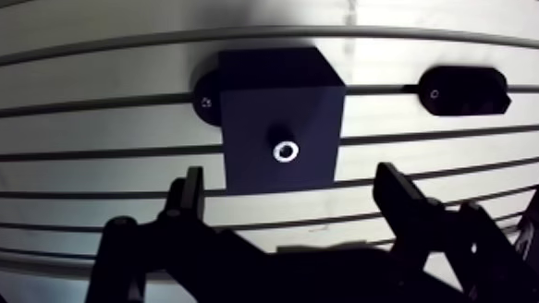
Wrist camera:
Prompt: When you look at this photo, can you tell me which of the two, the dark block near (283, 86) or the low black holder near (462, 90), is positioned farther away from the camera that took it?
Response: the low black holder

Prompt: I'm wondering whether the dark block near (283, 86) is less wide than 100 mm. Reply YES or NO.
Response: YES

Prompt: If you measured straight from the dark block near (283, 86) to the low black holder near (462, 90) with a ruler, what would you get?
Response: about 0.171 m

